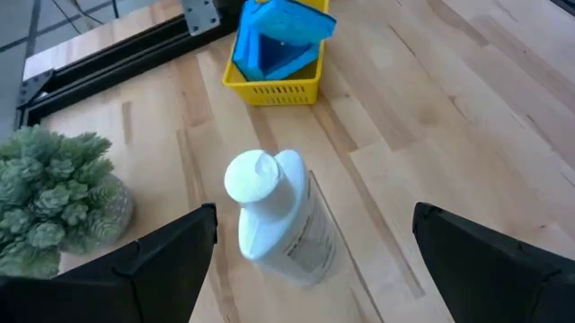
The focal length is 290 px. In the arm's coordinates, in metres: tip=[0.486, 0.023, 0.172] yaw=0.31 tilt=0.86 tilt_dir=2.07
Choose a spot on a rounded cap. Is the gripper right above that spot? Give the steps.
Rounded cap: at (254, 178)
Spot straight below the gripper: (346, 277)
Offset right in the picture ≈ -0.028 m
Offset up in the picture ≈ 0.021 m
Picture right, in the arm's axes = (cos(yaw), sin(yaw)) = (cos(0.31), sin(0.31)) = (0.952, 0.305)
Picture up, in the arm's axes = (-sin(yaw), cos(yaw)) = (-0.305, 0.952)
Move = offset right × picture right + offset up × picture up = -0.028 × (0.952, 0.305) + 0.021 × (-0.305, 0.952) = (-0.033, 0.011) m
New position = tip + move = (0.486, 0.023) + (-0.033, 0.011) = (0.453, 0.034) m
Length of the move = √((-0.033)² + 0.011²) = 0.035 m
Lined up (within 0.02 m)? 0.035 ≥ 0.02, so no
